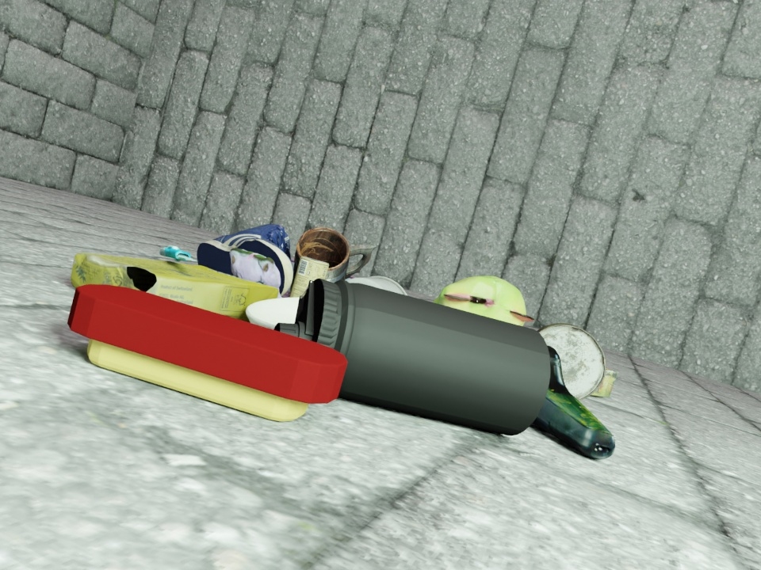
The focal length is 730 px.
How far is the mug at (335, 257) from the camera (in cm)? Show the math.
Edges: (294, 258), (370, 258)
True size parallel to the image plane ≈ 10.9 cm
Apparent size = 370 - 294 = 76 px
Distance = focal length * true size / apparent size = 730 * 10.9 / 76 = 104.7 cm
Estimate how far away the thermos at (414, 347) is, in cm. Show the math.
Edges: (278, 326), (546, 394)
True size parallel to the image plane ≈ 20.7 cm
Apparent size = sqrt((546 - 278)^2 + (394 - 326)^2) = 276 px
Distance = focal length * true size / apparent size = 730 * 20.7 / 276 = 54.8 cm
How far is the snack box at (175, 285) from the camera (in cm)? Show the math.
Edges: (74, 257), (279, 296)
True size parallel to the image plane ≈ 20.7 cm
Apparent size = sqrt((279 - 74)^2 + (296 - 257)^2) = 209 px
Distance = focal length * true size / apparent size = 730 * 20.7 / 209 = 72.3 cm
